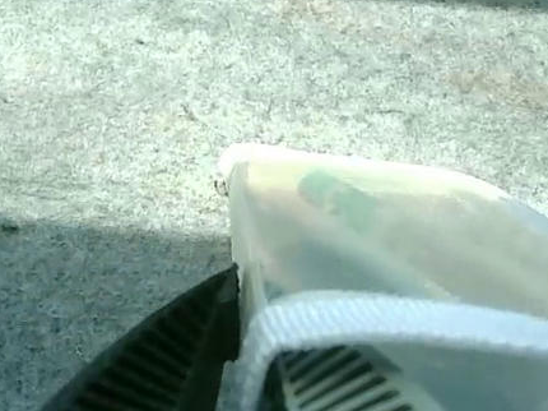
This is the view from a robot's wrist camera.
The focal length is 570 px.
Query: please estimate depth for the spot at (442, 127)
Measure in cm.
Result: I'd say 30 centimetres.
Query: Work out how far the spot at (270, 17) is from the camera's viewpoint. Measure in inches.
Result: That's 13 inches.
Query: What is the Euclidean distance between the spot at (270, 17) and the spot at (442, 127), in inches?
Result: approx 4 inches
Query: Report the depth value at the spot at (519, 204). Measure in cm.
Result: Roughly 29 centimetres from the viewpoint.
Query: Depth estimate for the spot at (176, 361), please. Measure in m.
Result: It's roughly 0.10 metres from the lens.
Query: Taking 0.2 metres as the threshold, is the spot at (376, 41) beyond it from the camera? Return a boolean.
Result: True
